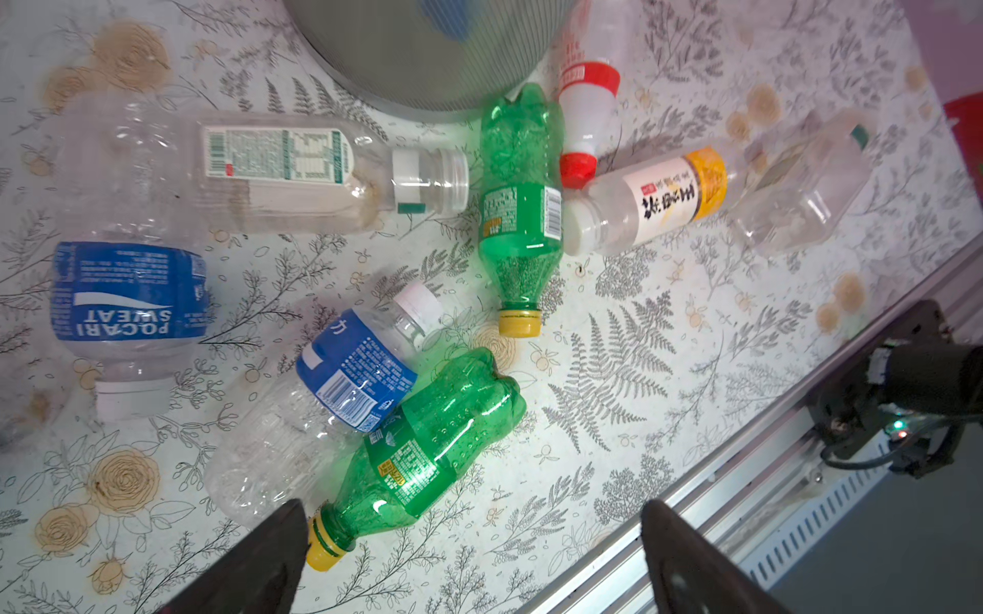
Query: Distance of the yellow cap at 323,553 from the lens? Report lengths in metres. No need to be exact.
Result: About 0.21 metres
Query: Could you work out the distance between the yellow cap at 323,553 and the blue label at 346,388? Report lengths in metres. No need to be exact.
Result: About 0.10 metres
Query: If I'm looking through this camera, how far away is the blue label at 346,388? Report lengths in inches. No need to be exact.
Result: About 8 inches
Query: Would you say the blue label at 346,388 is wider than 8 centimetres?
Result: No
